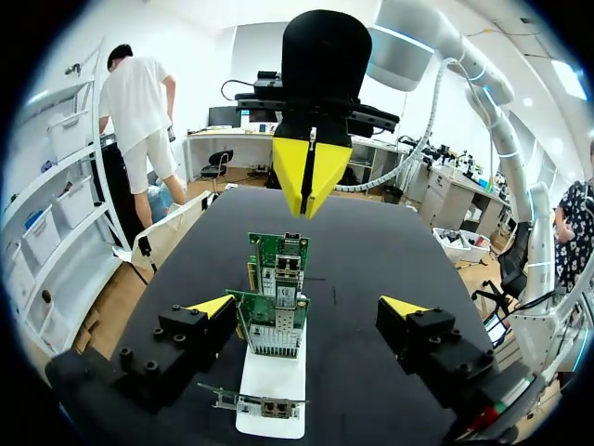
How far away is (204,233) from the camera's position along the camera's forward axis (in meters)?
0.42

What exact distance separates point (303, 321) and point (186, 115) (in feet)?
9.58

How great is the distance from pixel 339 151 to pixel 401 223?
527 mm

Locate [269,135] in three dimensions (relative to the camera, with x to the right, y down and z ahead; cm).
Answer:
(-43.2, -108.7, 209.9)

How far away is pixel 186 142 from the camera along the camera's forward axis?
217.0 centimetres

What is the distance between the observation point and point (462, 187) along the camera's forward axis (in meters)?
1.42

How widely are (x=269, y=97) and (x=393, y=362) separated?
0.36 metres

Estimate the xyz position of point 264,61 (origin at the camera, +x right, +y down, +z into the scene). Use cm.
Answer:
(-62.9, -246.8, 208.4)

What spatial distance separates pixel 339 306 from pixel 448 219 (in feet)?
6.42

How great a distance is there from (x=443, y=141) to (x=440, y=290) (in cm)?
308.7

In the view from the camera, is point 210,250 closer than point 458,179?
Yes

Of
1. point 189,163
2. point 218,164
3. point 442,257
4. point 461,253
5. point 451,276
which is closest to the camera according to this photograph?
point 451,276

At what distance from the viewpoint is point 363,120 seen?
14.4 centimetres

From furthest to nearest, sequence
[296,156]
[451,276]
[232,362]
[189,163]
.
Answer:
[189,163] → [451,276] → [232,362] → [296,156]

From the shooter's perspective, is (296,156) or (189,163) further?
(189,163)

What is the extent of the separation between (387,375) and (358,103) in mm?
331

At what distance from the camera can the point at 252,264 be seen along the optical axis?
0.740ft

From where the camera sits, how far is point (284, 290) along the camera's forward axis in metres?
0.13

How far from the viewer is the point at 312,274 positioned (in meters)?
0.36

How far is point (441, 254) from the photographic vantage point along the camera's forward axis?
0.44 meters

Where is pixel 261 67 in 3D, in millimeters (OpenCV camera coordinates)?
(-673, -2393, 2141)

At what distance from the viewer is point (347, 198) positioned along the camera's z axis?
0.66 meters

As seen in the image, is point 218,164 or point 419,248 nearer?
point 419,248
